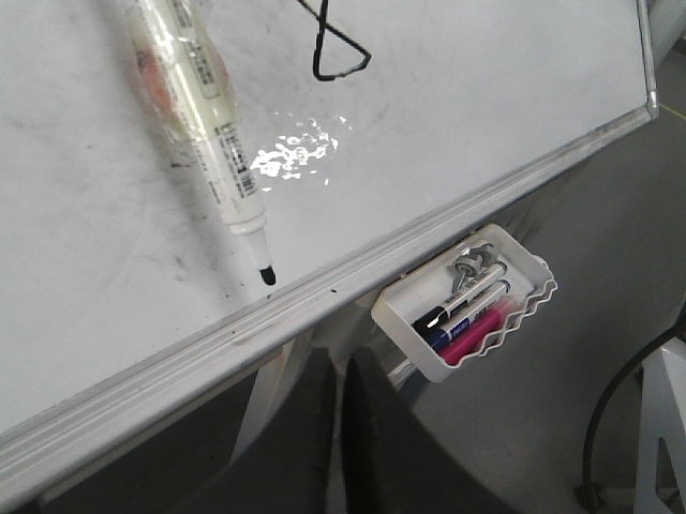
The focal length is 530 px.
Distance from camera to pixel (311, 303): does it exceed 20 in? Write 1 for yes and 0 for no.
0
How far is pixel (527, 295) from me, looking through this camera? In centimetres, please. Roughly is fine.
55 cm
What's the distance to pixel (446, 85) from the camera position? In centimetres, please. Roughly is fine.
30 cm
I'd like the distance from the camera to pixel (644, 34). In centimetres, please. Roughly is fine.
56 cm
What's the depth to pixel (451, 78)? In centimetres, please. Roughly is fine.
30 cm
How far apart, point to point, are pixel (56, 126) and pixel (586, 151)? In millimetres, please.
398 mm
